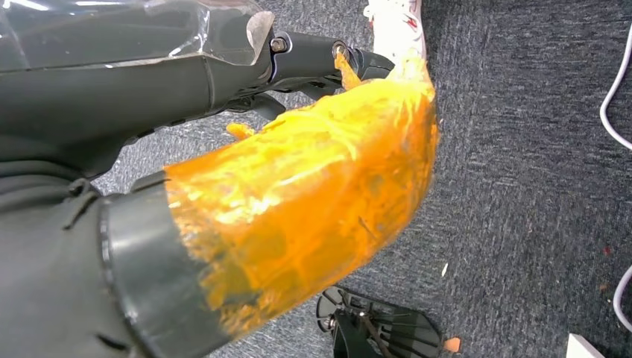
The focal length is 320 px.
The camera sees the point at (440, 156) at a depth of sixty-two centimetres.
